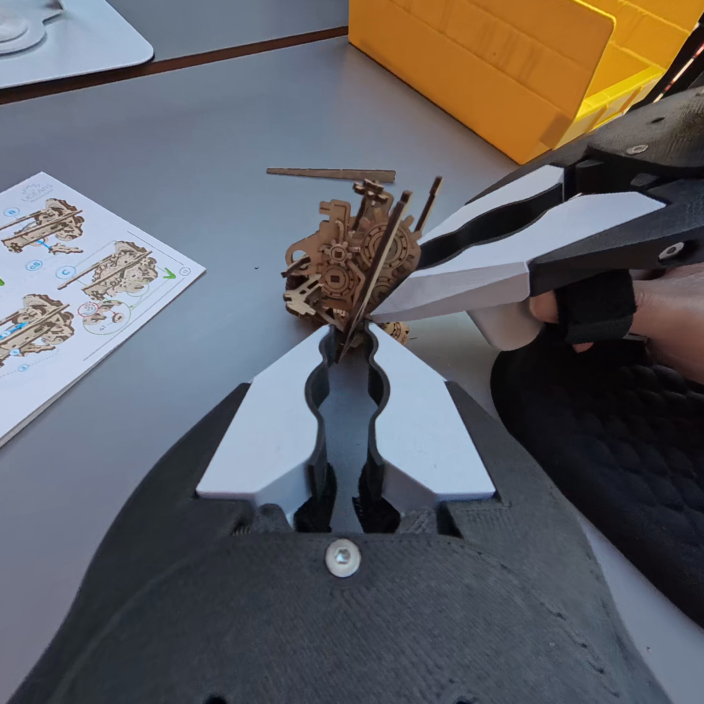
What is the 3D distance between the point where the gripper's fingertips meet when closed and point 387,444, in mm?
87

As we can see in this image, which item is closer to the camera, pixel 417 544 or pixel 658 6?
pixel 417 544

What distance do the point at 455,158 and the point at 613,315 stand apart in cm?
24.1

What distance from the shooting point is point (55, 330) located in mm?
158

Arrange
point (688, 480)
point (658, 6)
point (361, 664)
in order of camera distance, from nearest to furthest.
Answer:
point (361, 664)
point (688, 480)
point (658, 6)

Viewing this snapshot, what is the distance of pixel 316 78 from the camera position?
30.8cm

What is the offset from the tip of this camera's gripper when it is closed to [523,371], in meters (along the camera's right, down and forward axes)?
(0.098, 0.025, 0.015)

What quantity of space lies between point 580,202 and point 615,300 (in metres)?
0.04

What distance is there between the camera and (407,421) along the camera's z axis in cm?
8.1

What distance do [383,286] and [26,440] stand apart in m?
0.18

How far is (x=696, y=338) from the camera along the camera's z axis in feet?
0.37

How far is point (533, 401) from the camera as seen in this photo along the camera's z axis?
0.523 feet

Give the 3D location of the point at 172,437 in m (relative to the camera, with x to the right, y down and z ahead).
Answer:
(-0.088, 0.042, 0.144)

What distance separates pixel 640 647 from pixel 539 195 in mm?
205

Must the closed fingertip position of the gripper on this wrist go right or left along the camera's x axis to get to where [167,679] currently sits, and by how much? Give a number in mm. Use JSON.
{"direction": "left", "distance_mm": 24}

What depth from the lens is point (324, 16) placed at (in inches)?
14.79

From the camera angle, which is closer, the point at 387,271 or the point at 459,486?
the point at 459,486

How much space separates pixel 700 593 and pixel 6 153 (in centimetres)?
47.3

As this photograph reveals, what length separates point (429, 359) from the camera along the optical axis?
18.3 centimetres

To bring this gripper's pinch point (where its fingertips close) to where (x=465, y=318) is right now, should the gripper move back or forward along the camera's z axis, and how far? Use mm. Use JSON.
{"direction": "forward", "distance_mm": 47}

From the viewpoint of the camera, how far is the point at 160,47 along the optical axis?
0.962 feet

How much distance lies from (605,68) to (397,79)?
23.6 cm

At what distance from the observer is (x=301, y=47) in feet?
1.09

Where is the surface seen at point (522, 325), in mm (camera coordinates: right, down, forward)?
(79, -12, 137)

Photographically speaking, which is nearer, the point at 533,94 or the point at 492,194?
the point at 492,194

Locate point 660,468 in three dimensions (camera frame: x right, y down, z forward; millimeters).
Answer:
(159, 60, 152)

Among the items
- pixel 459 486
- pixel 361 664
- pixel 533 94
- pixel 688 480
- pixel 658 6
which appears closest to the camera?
pixel 361 664
